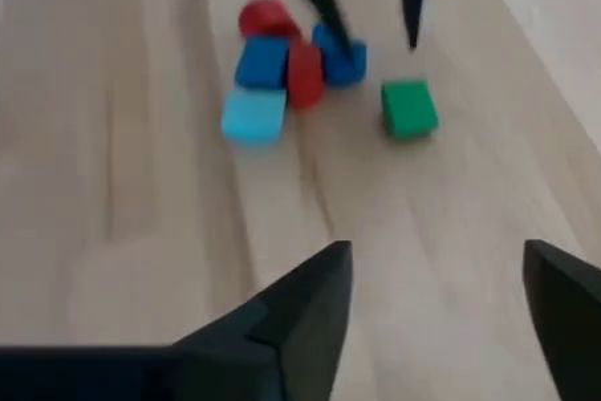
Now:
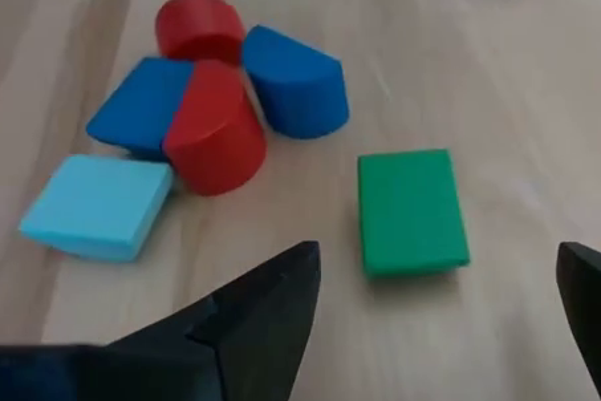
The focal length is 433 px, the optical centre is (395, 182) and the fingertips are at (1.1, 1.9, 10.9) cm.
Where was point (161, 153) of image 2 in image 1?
[280, 87]
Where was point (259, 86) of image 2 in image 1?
[321, 51]
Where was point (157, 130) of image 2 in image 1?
[274, 75]
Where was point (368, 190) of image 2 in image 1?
[390, 99]
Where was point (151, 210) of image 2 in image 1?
[283, 116]
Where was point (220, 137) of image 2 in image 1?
[312, 77]
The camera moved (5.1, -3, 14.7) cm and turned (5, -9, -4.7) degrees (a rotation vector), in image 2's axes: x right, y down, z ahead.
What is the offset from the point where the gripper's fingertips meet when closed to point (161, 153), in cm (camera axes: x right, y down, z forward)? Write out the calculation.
In image 1: (280, 87)
Lens distortion: small
Corrected for the turn = (280, 87) rotated by (-5, 9, 4.7) degrees = (358, 122)
Parallax in x = 358 − 161 = 197 px
Pixels from centre = 358 − 395 = -37 px
Depth = (focal length × move right − pixels from centre × move ahead) / parallax = (433 × 5.1 − (-37) × 14.7) / 197 = (2208.3 − (-543.9)) / 197 = 2752.2 / 197 = 14.0 cm
Right of the camera = (x − centre x) × depth / focal length = (161 − 395) × 14.0 / 433 = -7.6 cm
Down from the camera = (y − centre y) × depth / focal length = (153 − 182) × 14.0 / 433 = -0.9 cm
Offset = (right, down, depth) − fingertips = (-7.6, -0.9, 14.0) − (1.1, 1.9, 10.9) = (-8.7, -2.8, 3.1) cm
If I closed now, would that point be between the fingertips? no
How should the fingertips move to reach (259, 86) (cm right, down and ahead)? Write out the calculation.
In image 1: (321, 51)
Lens distortion: small
Corrected for the turn = (321, 51) rotated by (-5, 9, 4.7) degrees = (400, 90)
Parallax in x = 400 − 259 = 141 px
Pixels from centre = 400 − 395 = 5 px
Depth = (focal length × move right − pixels from centre × move ahead) / parallax = (433 × 5.1 − 5 × 14.7) / 141 = (2208.3 − 73.5) / 141 = 2134.8 / 141 = 15.1 cm
Right of the camera = (x − centre x) × depth / focal length = (259 − 395) × 15.1 / 433 = -4.7 cm
Down from the camera = (y − centre y) × depth / focal length = (86 − 182) × 15.1 / 433 = -3.3 cm
Offset = (right, down, depth) − fingertips = (-4.7, -3.3, 15.1) − (1.1, 1.9, 10.9) = (-5.8, -5.2, 4.2) cm
If I closed now, would that point be between the fingertips? no
